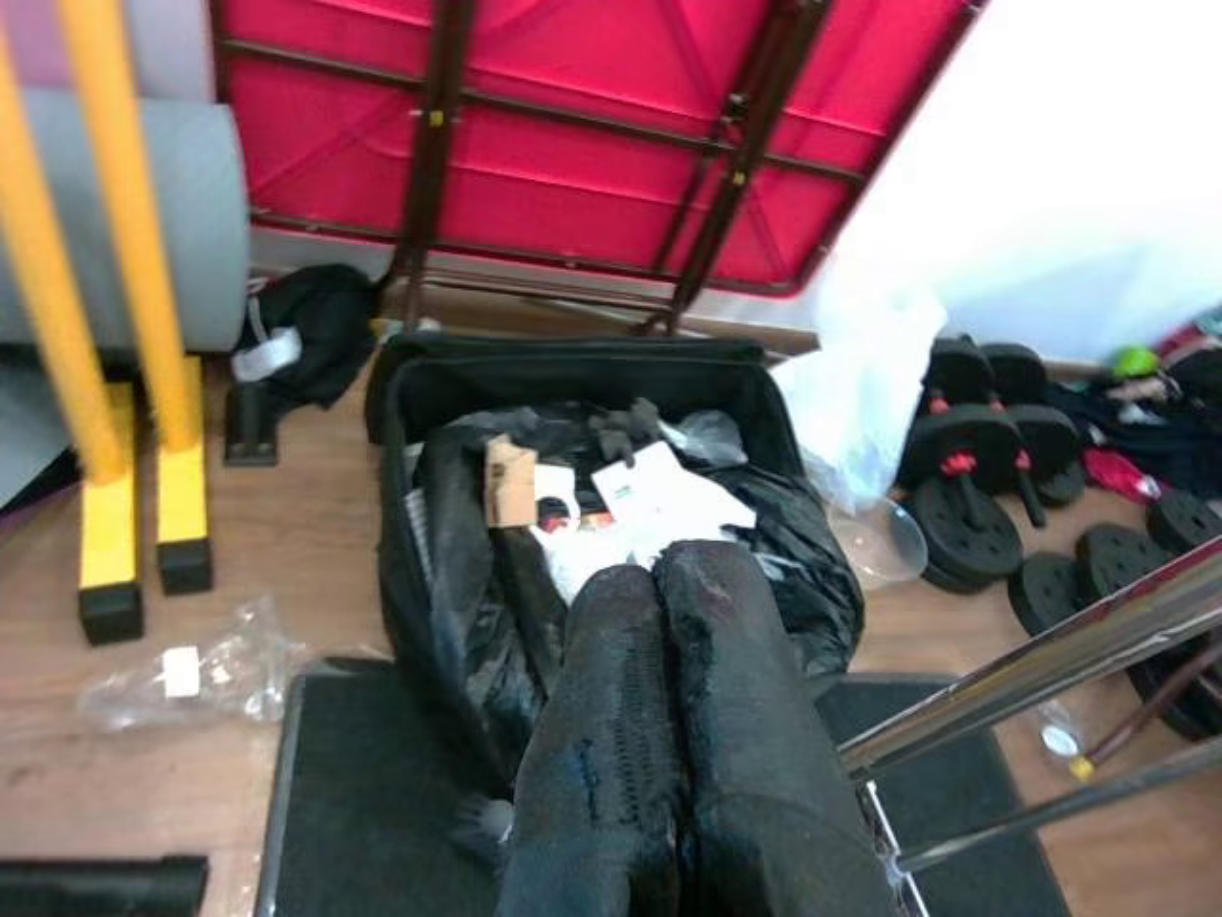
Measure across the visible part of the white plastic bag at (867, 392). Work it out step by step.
Real span ≈ 21.0 cm
Endpoints: (782, 365), (914, 408)
Span in pixels = √((914 - 782)² + (408 - 365)²) = 139 px
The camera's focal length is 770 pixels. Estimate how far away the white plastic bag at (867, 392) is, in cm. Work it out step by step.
Depth = focal length × real span / span in pixels = 770 × 21.0 / 139 = 116.3 cm
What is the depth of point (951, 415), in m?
1.203
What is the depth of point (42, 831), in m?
0.671
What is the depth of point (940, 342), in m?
1.315
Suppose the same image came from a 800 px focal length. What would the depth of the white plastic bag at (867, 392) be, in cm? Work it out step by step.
Depth = focal length × real span / span in pixels = 800 × 21.0 / 139 = 120.9 cm
